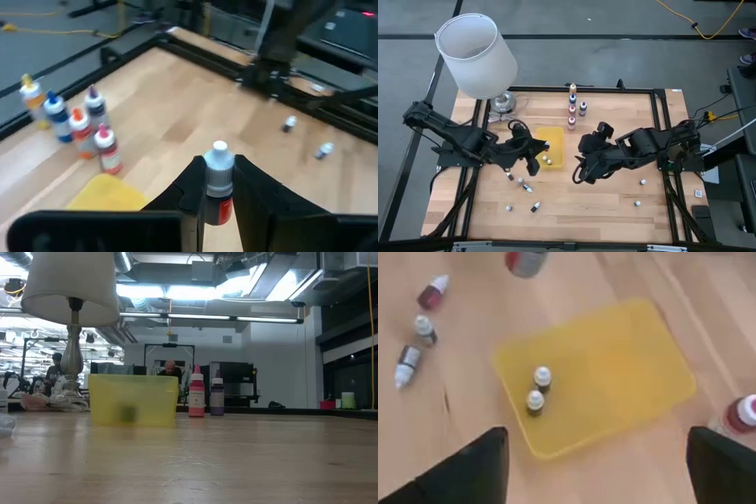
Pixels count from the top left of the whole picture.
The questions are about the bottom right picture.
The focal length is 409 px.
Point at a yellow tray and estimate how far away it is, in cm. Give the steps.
Location: (600, 379)
Edge pixels: (512, 407), (675, 345)
Size in pixels = sqrt((675 - 512)^2 + (407 - 345)^2) = 174 px
True size: about 21.8 cm
Distance = focal length * true size / size in pixels = 409 * 21.8 / 174 = 51.2 cm
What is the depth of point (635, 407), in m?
0.476
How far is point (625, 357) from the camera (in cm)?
49.9
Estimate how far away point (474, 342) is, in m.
0.483
